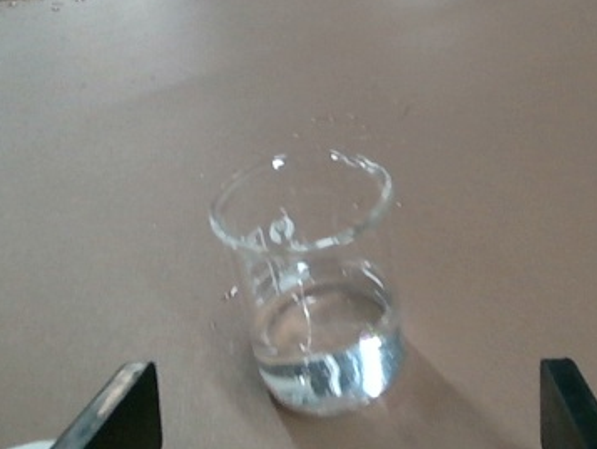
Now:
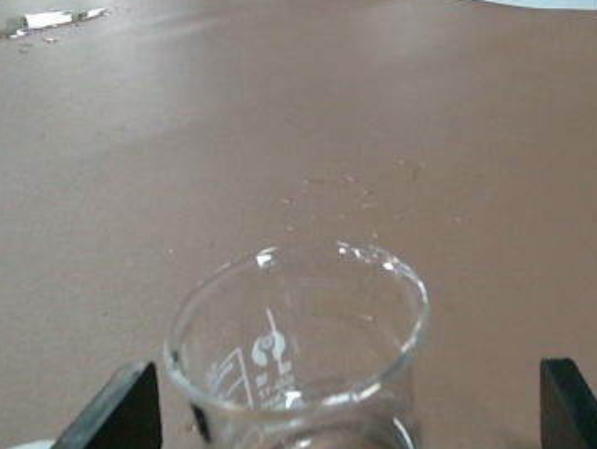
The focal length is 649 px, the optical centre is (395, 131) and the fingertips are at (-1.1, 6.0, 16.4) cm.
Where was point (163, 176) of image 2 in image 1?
[190, 116]
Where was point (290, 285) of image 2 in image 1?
[296, 191]
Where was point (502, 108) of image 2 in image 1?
[488, 54]
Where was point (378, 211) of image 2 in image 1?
[374, 143]
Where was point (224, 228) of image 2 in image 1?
[245, 158]
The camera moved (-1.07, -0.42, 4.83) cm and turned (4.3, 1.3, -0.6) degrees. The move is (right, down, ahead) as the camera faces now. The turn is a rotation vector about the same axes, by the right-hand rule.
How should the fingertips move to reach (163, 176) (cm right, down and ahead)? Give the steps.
Same point in image 1: (190, 116)
Lens distortion: small, but there's too little parallax to triangulate reliably
Estimated depth: about 31.4 cm
Right of the camera = (x - centre x) * depth / focal length = (163 - 395) * 31.4 / 649 = -11.2 cm
Down from the camera = (y - centre y) * depth / focal length = (176 - 131) * 31.4 / 649 = 2.2 cm
From the fingertips = (right, down, depth) - fingertips = (-11.2, 2.2, 31.4) - (-1.1, 6.0, 16.4) = (-10.1, -3.8, 15.0) cm
If I closed now, would that point be between the fingertips? no
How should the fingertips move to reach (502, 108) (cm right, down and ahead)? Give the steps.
Same point in image 1: (488, 54)
Lens distortion: small
Corrected for the turn = (488, 54) rotated by (-4.3, -1.3, 0.6) degrees = (473, 104)
Parallax in x = 473 - 502 = -29 px
Pixels from centre = 473 - 395 = 78 px
Depth = (focal length * move right - pixels from centre * move ahead) / parallax = (649 * (-1.07) - 78 * 4.83) / (-29) = (-694.43 - 376.74) / (-29) = -1071.17 / (-29) = 36.9 cm
Right of the camera = (x - centre x) * depth / focal length = (502 - 395) * 36.9 / 649 = 6.1 cm
Down from the camera = (y - centre y) * depth / focal length = (108 - 131) * 36.9 / 649 = -1.3 cm
From the fingertips = (right, down, depth) - fingertips = (6.1, -1.3, 36.9) - (-1.1, 6.0, 16.4) = (7.2, -7.3, 20.5) cm
If I closed now, would that point be between the fingertips? no
